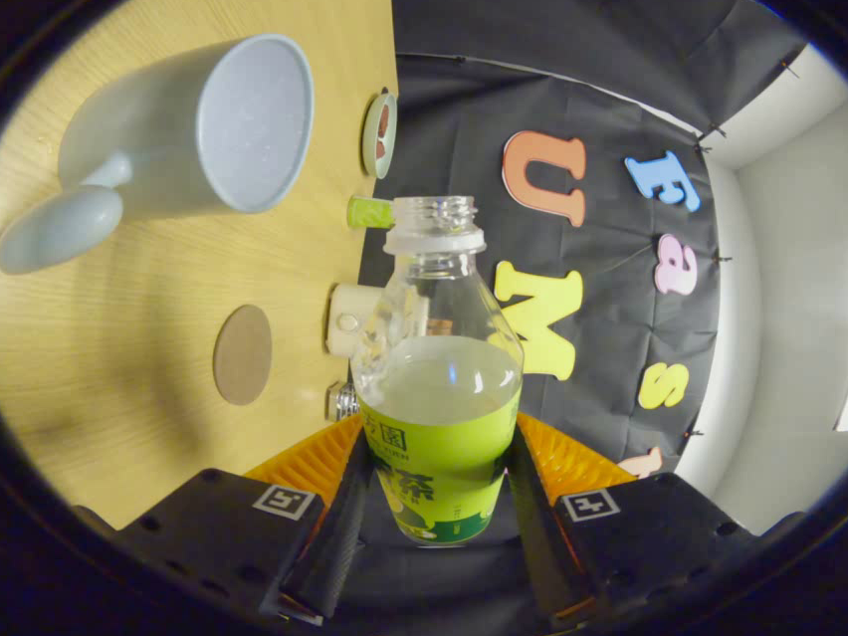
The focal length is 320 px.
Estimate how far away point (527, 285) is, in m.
0.843
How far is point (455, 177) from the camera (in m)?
0.805
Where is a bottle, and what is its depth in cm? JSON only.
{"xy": [439, 353], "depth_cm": 9.6}
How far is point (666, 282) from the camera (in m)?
0.927
